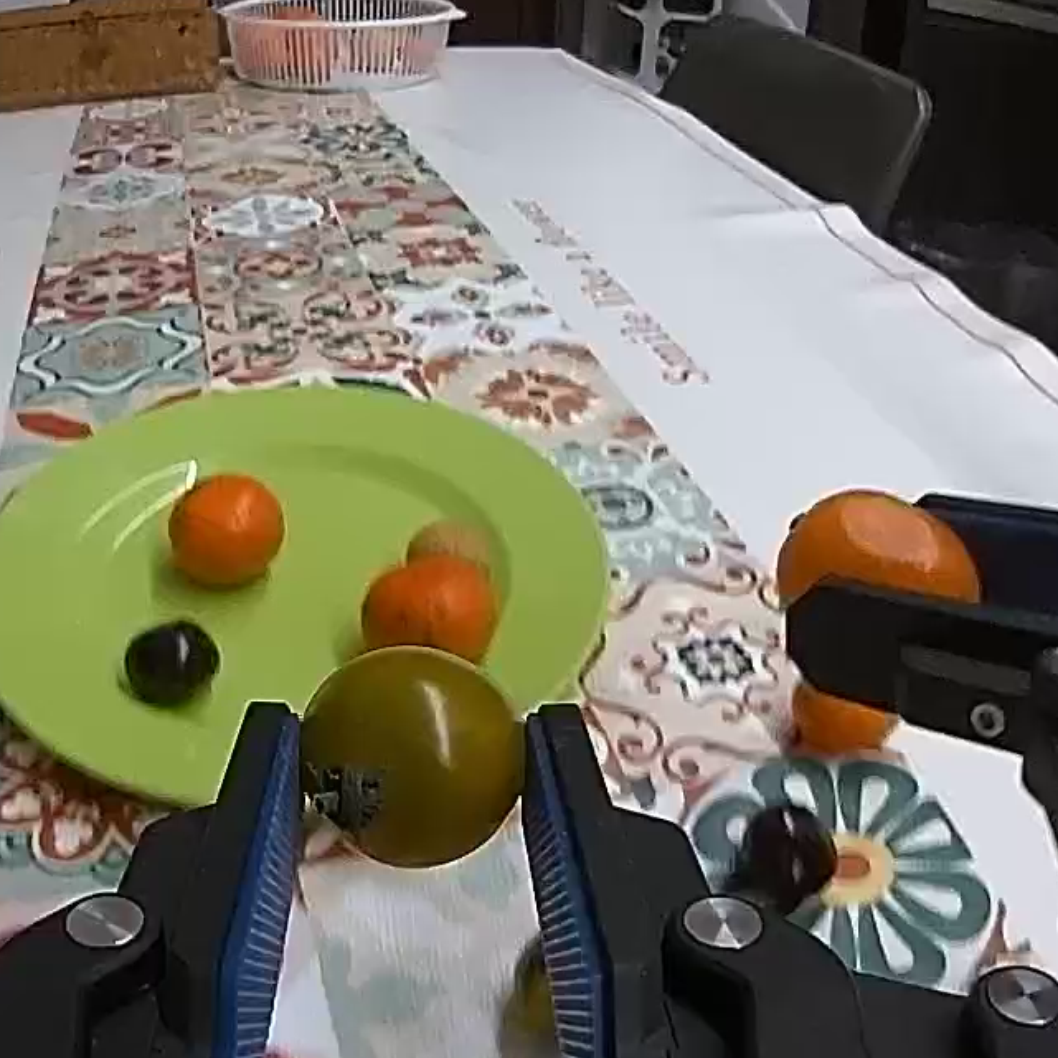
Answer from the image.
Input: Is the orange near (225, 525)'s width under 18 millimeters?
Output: no
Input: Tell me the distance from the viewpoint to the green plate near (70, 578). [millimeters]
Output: 337 millimeters from the camera.
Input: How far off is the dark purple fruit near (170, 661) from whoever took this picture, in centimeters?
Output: Depth: 29.1 centimeters.
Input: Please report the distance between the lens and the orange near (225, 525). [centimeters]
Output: Roughly 33.2 centimeters.
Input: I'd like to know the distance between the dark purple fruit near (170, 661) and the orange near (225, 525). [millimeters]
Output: Looks like 57 millimeters.
